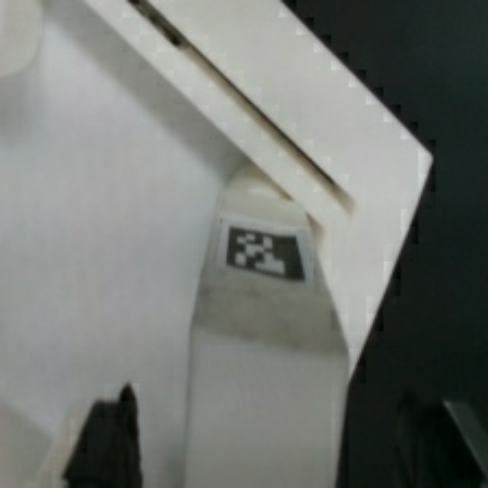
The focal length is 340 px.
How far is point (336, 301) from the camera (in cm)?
12.9
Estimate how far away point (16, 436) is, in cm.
17.1
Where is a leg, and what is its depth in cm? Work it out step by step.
Position in the image: (266, 327)
Endpoints: (192, 324), (338, 331)
Apparent size = √((338 - 192)² + (331 - 324)²) = 146 px
Actual size ≈ 2.9 cm
Distance from the camera = focal length · actual size / apparent size = 340 · 2.9 / 146 = 6.8 cm
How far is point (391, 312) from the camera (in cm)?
16.1
